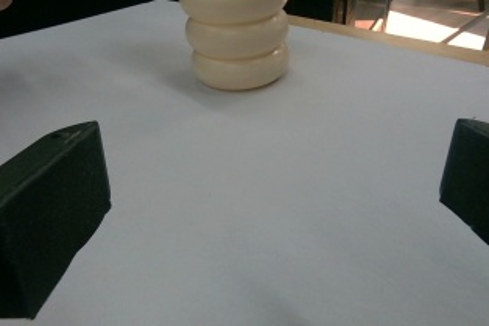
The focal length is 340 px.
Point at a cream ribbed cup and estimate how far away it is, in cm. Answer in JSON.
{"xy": [235, 27], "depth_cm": 29.8}
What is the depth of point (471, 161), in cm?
7.4
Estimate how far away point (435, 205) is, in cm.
19.6
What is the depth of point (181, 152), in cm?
25.8
